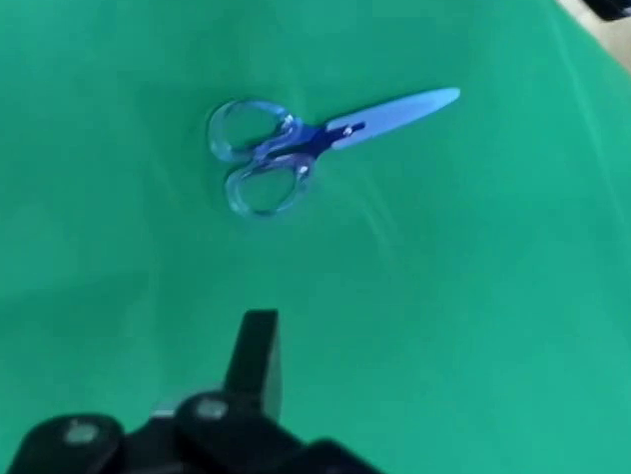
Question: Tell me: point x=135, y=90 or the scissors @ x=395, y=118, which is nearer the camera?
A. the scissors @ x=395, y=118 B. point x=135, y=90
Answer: B.

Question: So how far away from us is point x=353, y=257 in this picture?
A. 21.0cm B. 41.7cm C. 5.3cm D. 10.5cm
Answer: B.

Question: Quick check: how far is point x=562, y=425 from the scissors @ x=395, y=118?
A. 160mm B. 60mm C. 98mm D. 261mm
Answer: D.

